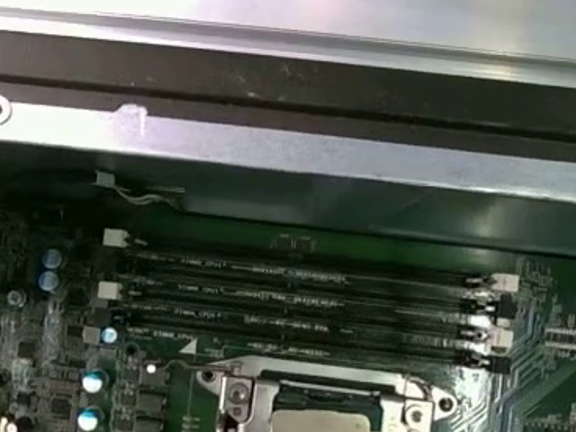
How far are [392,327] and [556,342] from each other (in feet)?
0.214

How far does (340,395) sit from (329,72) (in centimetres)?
16.6

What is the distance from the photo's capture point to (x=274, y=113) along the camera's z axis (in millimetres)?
104

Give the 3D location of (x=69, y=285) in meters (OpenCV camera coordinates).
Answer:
(-0.088, 0.028, 0.242)

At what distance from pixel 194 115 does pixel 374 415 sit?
17.2 cm

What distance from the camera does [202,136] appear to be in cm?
10.2

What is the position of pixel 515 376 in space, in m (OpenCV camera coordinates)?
(0.089, 0.064, 0.251)

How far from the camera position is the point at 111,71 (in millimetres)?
102

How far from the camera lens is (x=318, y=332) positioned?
24.6 cm

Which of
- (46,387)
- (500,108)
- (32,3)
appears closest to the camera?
(500,108)

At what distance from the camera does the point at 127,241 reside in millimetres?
232

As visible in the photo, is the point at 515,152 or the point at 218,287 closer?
the point at 515,152

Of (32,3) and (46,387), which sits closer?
(46,387)

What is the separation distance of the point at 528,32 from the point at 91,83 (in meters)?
0.245

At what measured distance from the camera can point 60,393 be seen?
23.7cm

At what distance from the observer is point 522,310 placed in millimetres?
254

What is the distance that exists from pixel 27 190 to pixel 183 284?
70 mm

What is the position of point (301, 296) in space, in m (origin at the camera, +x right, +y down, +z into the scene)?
(0.005, 0.032, 0.247)

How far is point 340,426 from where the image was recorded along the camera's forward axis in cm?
23.5

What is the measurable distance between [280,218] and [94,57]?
5.90 inches

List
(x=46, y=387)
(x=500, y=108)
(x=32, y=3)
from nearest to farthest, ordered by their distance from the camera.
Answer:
(x=500, y=108) → (x=46, y=387) → (x=32, y=3)

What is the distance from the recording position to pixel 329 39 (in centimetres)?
28.9

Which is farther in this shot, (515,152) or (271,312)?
(271,312)
